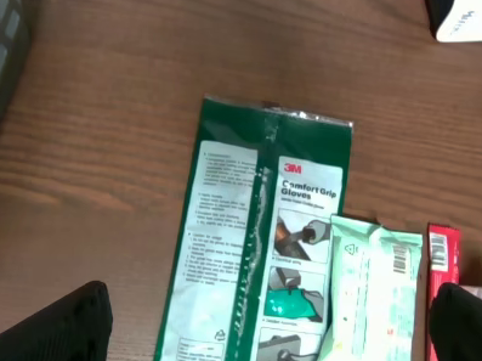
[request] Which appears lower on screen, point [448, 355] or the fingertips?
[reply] point [448, 355]
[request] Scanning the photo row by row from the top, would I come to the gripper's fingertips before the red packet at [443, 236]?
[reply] no
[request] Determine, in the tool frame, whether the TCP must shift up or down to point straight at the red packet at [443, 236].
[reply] down
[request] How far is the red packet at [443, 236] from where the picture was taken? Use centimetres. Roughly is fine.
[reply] 36 centimeters
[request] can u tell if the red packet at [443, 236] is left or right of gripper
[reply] right
